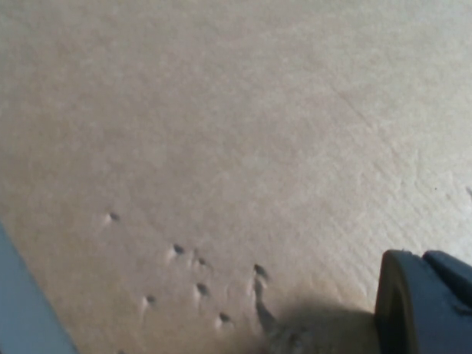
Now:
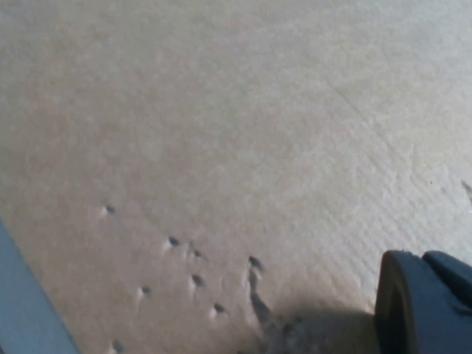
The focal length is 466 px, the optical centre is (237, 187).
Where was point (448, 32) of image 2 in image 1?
[452, 36]
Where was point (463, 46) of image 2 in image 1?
[467, 50]
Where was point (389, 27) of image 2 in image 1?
[393, 31]
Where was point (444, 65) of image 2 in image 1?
[448, 69]
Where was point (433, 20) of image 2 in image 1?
[436, 24]
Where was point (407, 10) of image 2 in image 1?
[411, 13]
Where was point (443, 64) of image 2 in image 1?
[447, 69]
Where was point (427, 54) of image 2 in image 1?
[431, 58]
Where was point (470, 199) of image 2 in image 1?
out of view
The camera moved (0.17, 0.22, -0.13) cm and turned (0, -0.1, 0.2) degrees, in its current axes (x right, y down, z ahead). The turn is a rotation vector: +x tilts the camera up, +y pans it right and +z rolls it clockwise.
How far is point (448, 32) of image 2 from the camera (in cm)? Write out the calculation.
Same point in image 1: (452, 36)
Lens distortion: small
Without the rotation = (452, 36) rotated by (0, 0.1, -0.2) degrees = (452, 35)
Disparity in x = 452 - 448 = 4 px, too small to triangulate
Depth ≈ 24.4 cm
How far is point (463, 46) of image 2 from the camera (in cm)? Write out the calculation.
Same point in image 1: (467, 50)
Lens distortion: small
Without the rotation = (467, 50) rotated by (0, 0.1, -0.2) degrees = (468, 49)
Disparity in x = 468 - 463 = 5 px, too small to triangulate
Depth ≈ 24.1 cm
